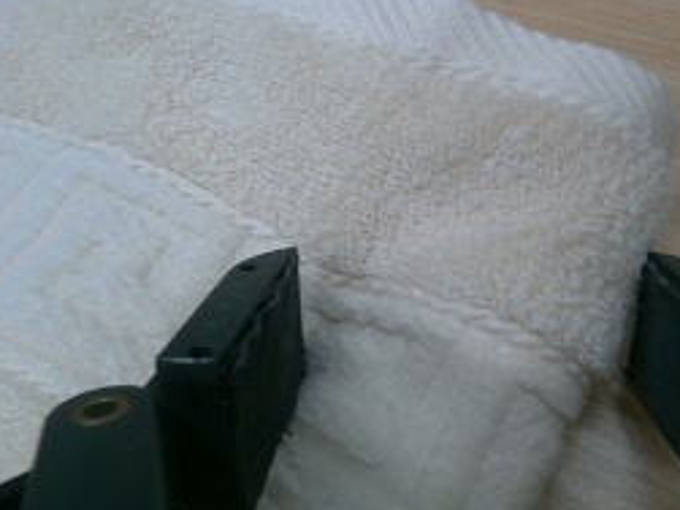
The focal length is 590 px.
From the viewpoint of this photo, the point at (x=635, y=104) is 9 centimetres away.
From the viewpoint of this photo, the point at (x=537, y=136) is 9 centimetres away.
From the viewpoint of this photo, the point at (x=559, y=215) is 8 centimetres away.
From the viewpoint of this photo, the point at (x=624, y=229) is 8 centimetres away.
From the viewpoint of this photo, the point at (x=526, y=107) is 9 centimetres away.
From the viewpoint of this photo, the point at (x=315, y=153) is 10 centimetres away.
